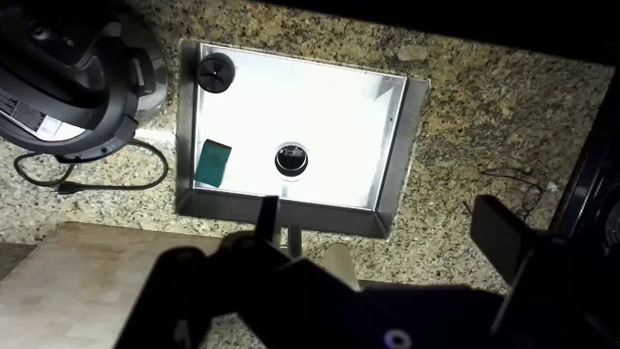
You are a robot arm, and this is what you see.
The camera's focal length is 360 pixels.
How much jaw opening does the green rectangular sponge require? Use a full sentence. To fit around the green rectangular sponge, the fingers should spread 7.0 cm.
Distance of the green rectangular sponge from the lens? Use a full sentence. The green rectangular sponge appears at a camera distance of 94.6 cm.
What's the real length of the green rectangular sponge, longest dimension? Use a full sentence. The physical length of the green rectangular sponge comes to roughly 12.0 cm.
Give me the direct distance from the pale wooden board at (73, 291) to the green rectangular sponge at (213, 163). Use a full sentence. A string stretched from the pale wooden board to the green rectangular sponge would measure 41.9 cm.
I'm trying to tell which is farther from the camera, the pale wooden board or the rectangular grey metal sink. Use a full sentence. Checking the pale wooden board against the rectangular grey metal sink, the farther from the camera turns out to be the rectangular grey metal sink.
